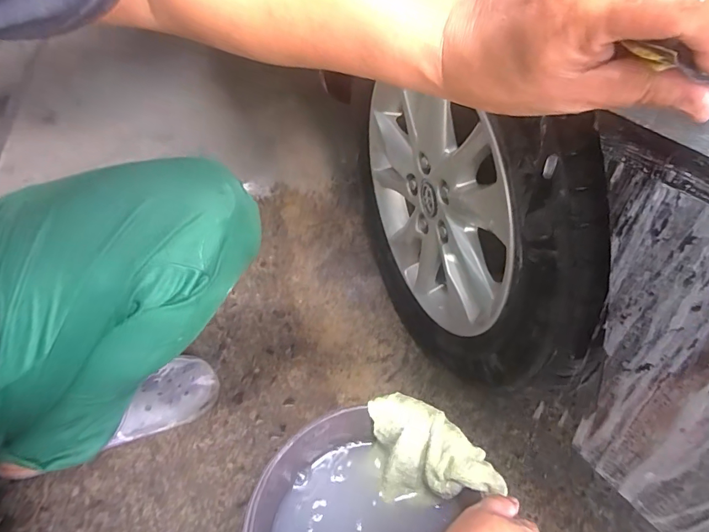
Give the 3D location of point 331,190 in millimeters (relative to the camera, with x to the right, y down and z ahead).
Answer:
(-58, -210, 1165)

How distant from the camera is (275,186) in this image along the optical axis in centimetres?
122.0

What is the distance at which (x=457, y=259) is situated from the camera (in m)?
0.606

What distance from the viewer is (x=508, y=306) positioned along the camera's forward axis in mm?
474

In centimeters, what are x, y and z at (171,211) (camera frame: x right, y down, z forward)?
(-18.0, -5.5, 43.9)

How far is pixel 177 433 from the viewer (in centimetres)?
69.7

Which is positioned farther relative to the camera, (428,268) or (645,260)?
(428,268)

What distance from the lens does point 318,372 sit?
2.552 ft

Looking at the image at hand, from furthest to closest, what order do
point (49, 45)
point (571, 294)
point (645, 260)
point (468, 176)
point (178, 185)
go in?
point (49, 45) > point (468, 176) > point (178, 185) > point (571, 294) > point (645, 260)

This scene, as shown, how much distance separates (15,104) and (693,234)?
1.995 meters

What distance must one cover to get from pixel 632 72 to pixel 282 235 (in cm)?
94.4

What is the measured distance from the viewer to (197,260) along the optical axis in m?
0.436

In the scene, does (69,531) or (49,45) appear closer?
(69,531)

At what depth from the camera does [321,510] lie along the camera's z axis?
1.500ft

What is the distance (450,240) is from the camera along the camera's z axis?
610 millimetres

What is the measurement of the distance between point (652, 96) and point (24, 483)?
2.771 feet

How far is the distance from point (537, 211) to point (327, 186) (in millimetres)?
857

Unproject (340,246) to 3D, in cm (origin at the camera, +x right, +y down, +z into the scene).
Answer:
(-3.0, -4.7, 101.3)

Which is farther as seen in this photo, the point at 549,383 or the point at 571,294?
the point at 549,383

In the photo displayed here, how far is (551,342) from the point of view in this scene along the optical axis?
0.416 metres

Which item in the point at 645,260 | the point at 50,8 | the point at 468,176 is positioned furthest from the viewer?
the point at 468,176

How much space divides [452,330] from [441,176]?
250 mm

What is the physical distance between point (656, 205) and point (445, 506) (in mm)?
389
